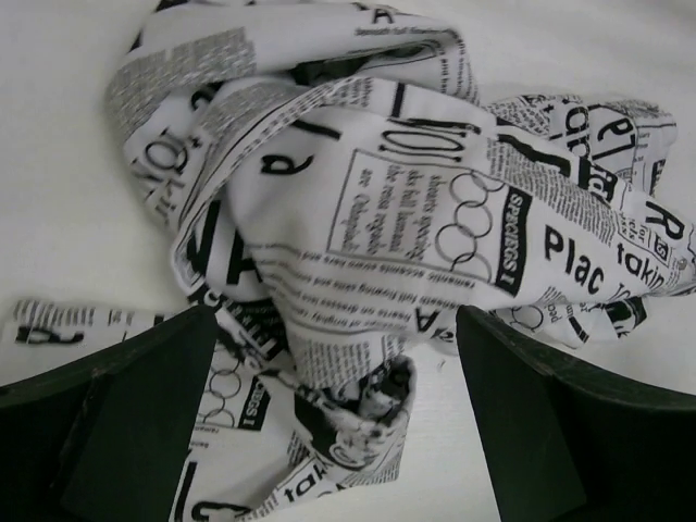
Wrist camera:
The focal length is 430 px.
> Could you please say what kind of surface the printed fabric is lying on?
A plain, whitish surface.
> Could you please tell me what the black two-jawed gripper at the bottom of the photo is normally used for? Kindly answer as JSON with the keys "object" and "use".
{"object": "black two-jawed gripper", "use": "grasping and holding objects"}
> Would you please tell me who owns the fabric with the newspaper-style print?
Can't tell from the photo.
> Is the distance from the camera to the surface at (235, 79) smaller than the distance from the camera to the surface at (272, 404)? (Y/N)
Y
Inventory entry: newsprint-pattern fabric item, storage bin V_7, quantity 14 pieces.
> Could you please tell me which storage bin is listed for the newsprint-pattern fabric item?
The listed storage bin is V_7.
> How far does the camera sit from the spot near (360, 218)?
20.4 centimeters
